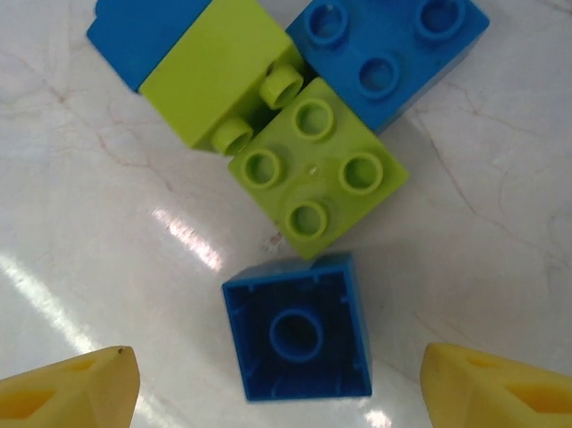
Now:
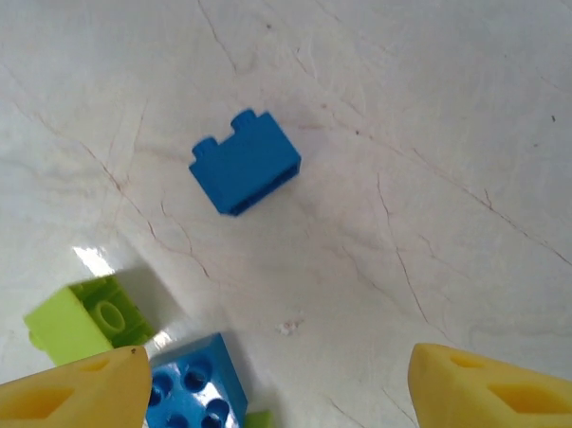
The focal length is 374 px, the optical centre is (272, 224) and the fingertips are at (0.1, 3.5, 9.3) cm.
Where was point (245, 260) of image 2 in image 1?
[215, 163]
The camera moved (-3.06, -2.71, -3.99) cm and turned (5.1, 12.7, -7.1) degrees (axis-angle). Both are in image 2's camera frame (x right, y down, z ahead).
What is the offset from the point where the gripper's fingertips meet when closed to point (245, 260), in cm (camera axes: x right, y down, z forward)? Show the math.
Match in image 1: (215, 163)
Lens distortion: small
Without the rotation = (215, 163) rotated by (-5.1, -12.7, 7.1) degrees = (134, 182)
Shift in x = 134 - 245 = -111 px
Pixels from centre = 134 - 272 = -138 px
Depth = (focal length * move right - pixels from centre * move ahead) / shift = (374 * (-3.06) - (-138) * (-3.99)) / (-111) = (-1144.44 - 550.62) / (-111) = -1695.06 / (-111) = 15.3 cm
Right of the camera = (x - centre x) * depth / focal length = (245 - 272) * 15.3 / 374 = -1.1 cm
Down from the camera = (y - centre y) * depth / focal length = (260 - 224) * 15.3 / 374 = 1.5 cm
Offset = (right, down, depth) - fingertips = (-1.1, 1.5, 15.3) - (0.1, 3.5, 9.3) = (-1.2, -2.0, 6.0) cm
Would the fingertips close on that exact spot? no
